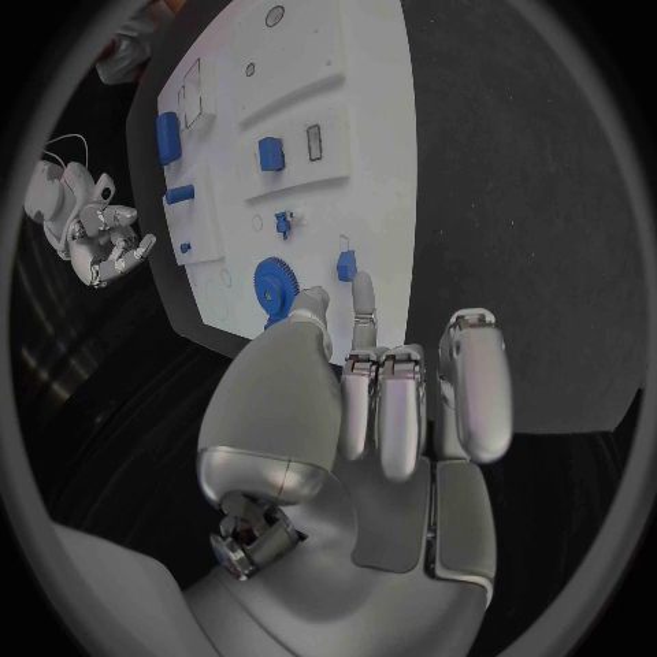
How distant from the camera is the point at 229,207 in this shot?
18.3 cm

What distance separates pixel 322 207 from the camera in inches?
5.79

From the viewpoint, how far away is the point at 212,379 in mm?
863

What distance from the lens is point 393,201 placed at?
4.88 inches

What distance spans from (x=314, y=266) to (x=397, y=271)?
3.05 inches

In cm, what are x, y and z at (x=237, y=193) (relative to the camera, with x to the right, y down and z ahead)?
(-10.4, -11.8, 17.1)

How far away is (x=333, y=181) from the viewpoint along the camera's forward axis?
0.134 metres

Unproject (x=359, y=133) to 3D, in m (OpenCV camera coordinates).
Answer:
(0.020, -0.115, 0.110)

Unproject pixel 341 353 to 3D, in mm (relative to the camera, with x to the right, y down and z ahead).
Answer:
(11, 24, 214)

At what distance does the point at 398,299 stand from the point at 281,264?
0.116 meters

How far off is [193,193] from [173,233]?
0.104 meters

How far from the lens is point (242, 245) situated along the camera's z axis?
0.200m

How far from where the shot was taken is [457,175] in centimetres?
10.0

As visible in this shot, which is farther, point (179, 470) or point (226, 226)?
point (179, 470)

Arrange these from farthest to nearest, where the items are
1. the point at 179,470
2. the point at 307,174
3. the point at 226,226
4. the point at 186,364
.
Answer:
the point at 186,364, the point at 179,470, the point at 226,226, the point at 307,174

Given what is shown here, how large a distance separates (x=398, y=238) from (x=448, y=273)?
0.155 ft

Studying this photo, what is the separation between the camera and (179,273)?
11.68 inches

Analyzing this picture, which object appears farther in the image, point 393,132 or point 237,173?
point 237,173

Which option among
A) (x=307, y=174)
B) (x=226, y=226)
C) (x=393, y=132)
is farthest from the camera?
(x=226, y=226)

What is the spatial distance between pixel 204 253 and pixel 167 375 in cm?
103.7

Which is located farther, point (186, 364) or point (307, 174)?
point (186, 364)

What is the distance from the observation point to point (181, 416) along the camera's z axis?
0.692 meters

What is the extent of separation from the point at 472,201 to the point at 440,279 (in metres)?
0.058
